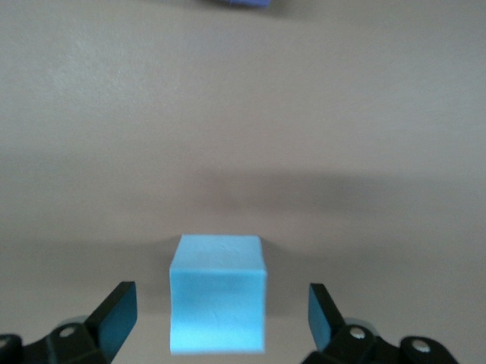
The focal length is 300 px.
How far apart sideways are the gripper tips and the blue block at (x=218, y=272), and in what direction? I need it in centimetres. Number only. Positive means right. -0.6
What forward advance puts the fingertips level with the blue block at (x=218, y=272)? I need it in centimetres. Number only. 2.0
